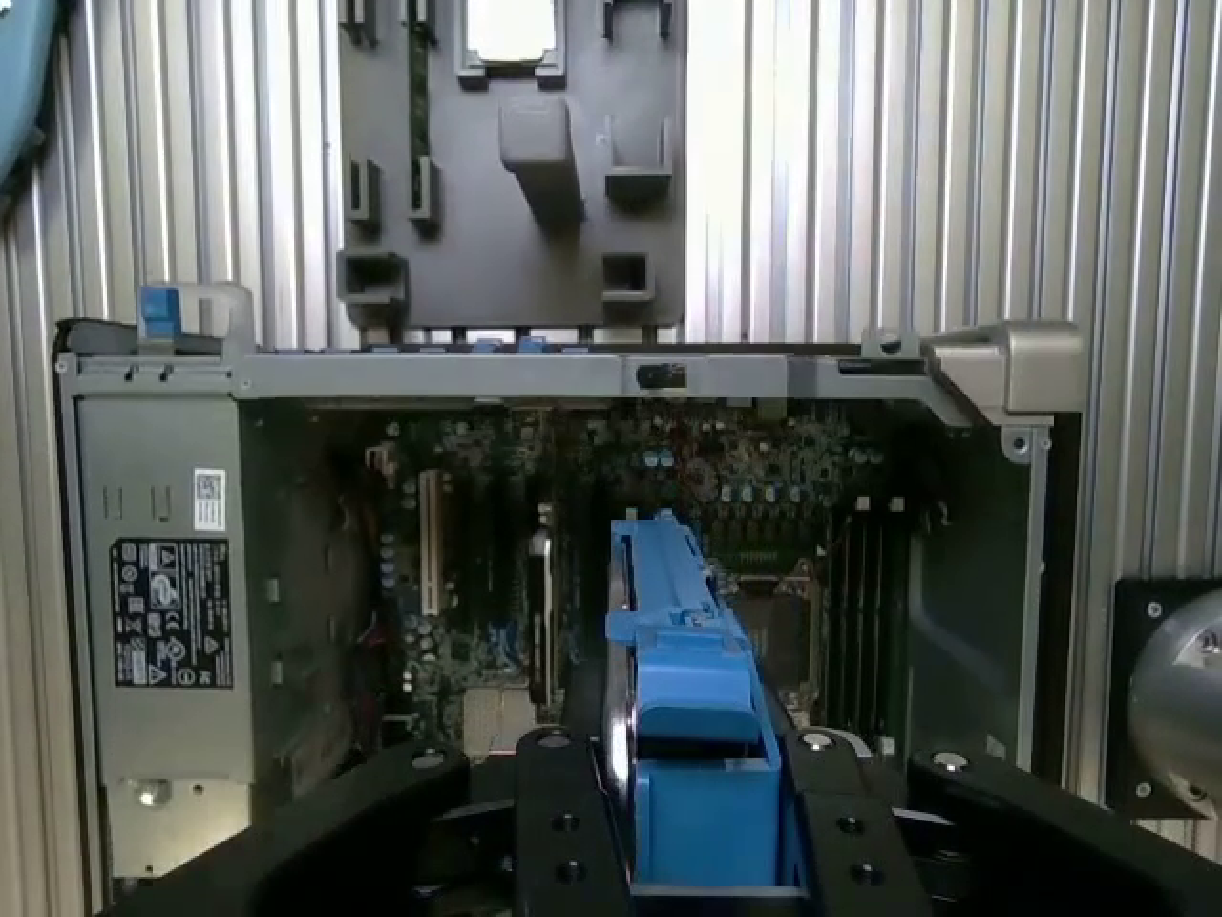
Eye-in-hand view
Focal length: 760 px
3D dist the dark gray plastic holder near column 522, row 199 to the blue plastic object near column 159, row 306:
220 millimeters
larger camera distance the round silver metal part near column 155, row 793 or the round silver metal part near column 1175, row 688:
the round silver metal part near column 1175, row 688
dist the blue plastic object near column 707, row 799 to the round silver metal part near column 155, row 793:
310 millimeters
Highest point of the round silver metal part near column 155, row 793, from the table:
166 millimeters
